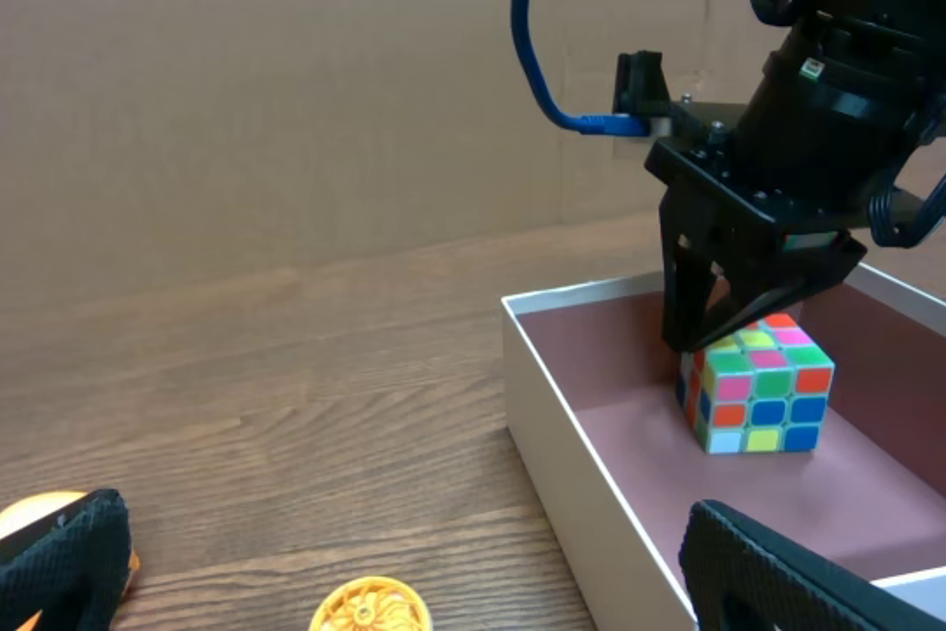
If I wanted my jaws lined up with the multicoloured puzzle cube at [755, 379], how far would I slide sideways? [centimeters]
The lateral move that lines the hand up with the multicoloured puzzle cube at [755, 379] is 17.6 centimeters to the right.
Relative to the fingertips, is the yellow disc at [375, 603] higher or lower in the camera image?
The yellow disc at [375, 603] is lower in the camera image.
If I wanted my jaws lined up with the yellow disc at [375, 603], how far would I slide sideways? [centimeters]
The lateral move that lines the hand up with the yellow disc at [375, 603] is 1.4 centimeters to the left.
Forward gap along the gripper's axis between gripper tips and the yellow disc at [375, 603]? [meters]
Measured along the approach axis, the fingertips are short of the yellow disc at [375, 603] by 0.091 meters.
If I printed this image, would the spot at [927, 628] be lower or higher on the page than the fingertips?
The spot at [927, 628] is lower in the image.
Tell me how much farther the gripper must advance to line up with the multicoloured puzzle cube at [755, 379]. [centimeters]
Along the tool axis, the multicoloured puzzle cube at [755, 379] sits beyond the tool tip by 17.4 centimeters.
